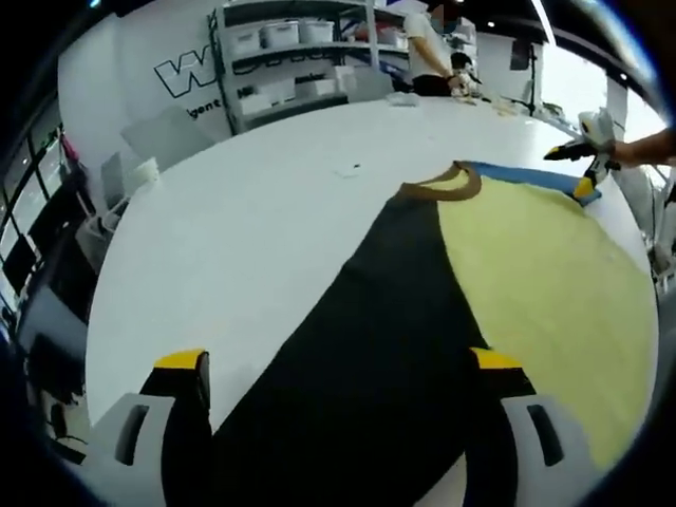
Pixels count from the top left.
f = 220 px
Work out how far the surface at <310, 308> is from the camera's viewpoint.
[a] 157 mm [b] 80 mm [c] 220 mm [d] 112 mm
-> [a] 157 mm
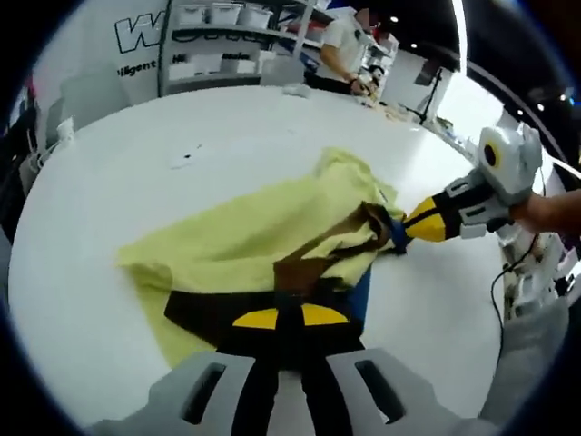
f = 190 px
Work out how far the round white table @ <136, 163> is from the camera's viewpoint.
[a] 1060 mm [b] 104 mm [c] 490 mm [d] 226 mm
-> [d] 226 mm
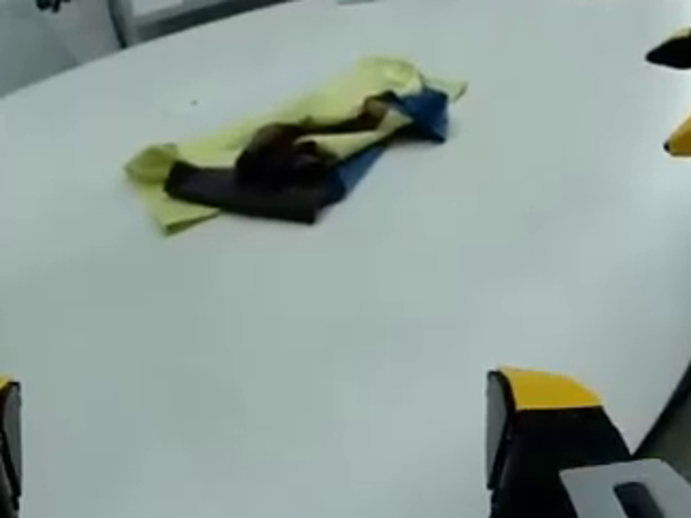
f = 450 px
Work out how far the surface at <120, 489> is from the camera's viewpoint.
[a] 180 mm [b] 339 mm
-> [a] 180 mm
